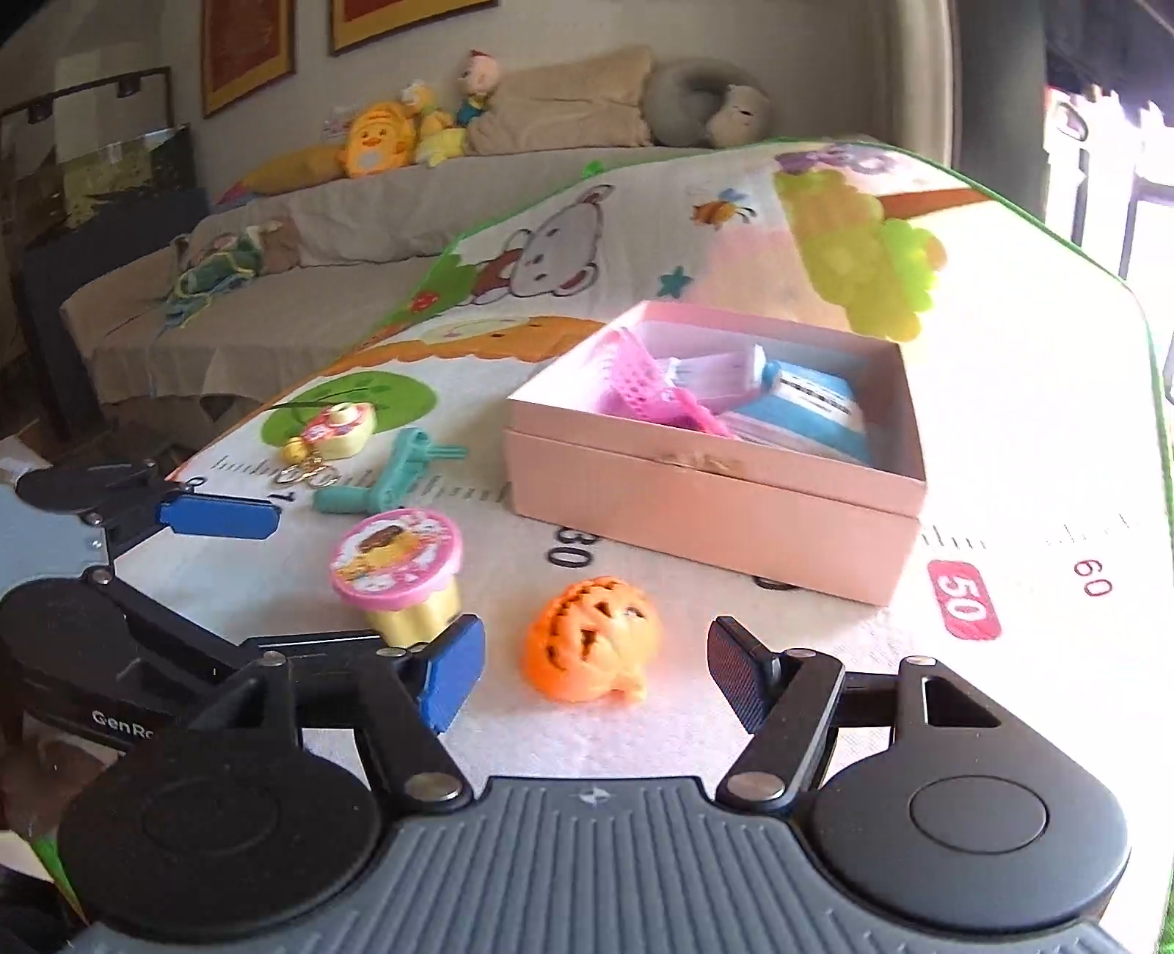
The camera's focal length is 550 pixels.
Question: Suppose a robot must pull the cardboard box at (825, 525), not push it, so it lines up with the image centre. Which side of the cardboard box at (825, 525) should the gripper hold, left or right?
Answer: left

Question: For an observer way out past the teal handle toy at (413, 448) and the pink-and-cream round toy at (397, 564), facing the camera, which would be the background object, the pink-and-cream round toy at (397, 564) or the teal handle toy at (413, 448)?
Answer: the pink-and-cream round toy

Question: If a cloth is pulled across the picture starting from the right edge, which gets covered first: the orange pumpkin toy at (593, 641) or the pink-and-cream round toy at (397, 564)?
Answer: the orange pumpkin toy

Question: Which direction, right or left as seen in the image, should the orange pumpkin toy at (593, 641) be nudged to get it closer to the pink-and-cream round toy at (397, 564)?
Answer: left

Question: Suppose the cardboard box at (825, 525) gets bumped leftward in the photo. Does that move it toward the centre?
Answer: yes

Question: If someone said the teal handle toy at (413, 448) is farther from the camera than the orange pumpkin toy at (593, 641), would they be wrong or right?
Answer: right

